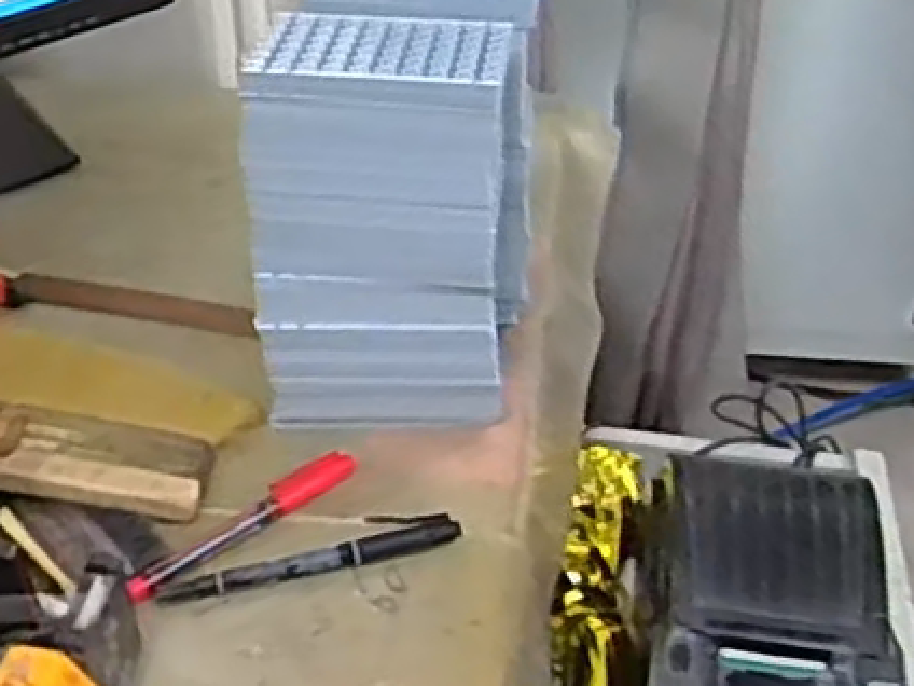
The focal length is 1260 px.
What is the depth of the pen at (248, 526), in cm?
59.4
